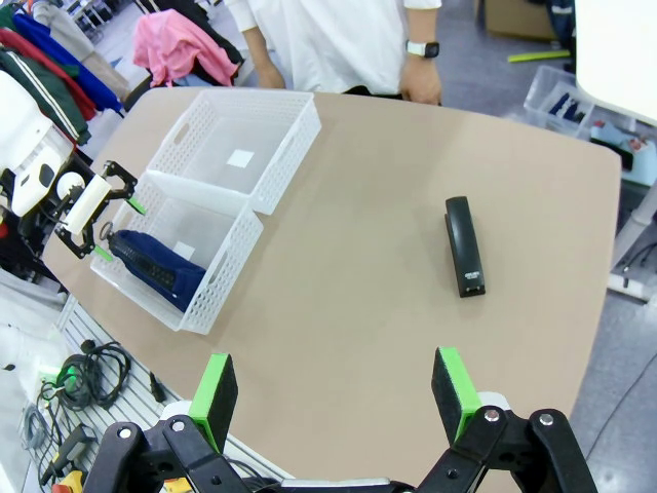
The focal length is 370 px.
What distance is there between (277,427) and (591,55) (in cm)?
84.5

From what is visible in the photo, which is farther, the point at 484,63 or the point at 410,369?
the point at 484,63

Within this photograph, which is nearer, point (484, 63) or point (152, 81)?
point (484, 63)

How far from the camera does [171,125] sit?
0.822 m

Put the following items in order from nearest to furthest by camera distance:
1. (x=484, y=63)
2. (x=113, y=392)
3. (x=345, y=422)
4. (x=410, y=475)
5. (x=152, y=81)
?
(x=410, y=475)
(x=345, y=422)
(x=113, y=392)
(x=484, y=63)
(x=152, y=81)

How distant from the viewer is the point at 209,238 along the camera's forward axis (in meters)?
0.614

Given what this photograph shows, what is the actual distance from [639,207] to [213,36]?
8.355ft

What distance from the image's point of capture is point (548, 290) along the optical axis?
405 mm

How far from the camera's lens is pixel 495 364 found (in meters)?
0.394

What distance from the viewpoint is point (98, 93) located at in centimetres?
163.4

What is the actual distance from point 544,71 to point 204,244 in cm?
175.2

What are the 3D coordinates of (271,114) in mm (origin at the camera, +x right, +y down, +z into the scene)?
(-109, -264, 666)

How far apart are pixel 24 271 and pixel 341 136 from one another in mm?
3228

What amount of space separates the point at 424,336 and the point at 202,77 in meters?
2.200

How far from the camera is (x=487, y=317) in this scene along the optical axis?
42.0 cm

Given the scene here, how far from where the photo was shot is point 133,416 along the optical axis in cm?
67.7

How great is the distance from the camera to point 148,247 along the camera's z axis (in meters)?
0.600

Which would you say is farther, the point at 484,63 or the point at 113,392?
the point at 484,63

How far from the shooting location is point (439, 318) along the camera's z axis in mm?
440

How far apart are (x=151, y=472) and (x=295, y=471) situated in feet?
1.285

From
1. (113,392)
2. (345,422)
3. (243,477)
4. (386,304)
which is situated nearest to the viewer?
(345,422)

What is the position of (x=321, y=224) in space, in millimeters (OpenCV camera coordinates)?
(-11, -44, 553)

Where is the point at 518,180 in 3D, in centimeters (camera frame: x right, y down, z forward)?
(27.0, -10.5, 47.5)
